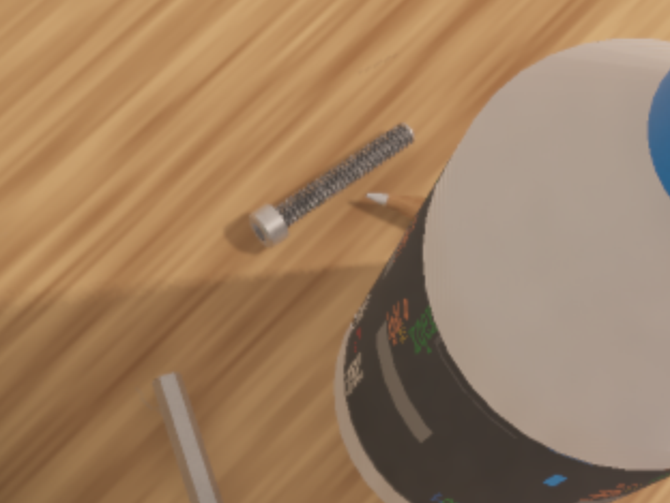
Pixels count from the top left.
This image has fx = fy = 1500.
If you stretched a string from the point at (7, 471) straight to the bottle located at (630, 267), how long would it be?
6.6 inches

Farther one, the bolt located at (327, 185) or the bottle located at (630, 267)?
the bolt

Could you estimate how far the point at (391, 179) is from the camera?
14.0 inches

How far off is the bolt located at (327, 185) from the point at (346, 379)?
1.9 inches

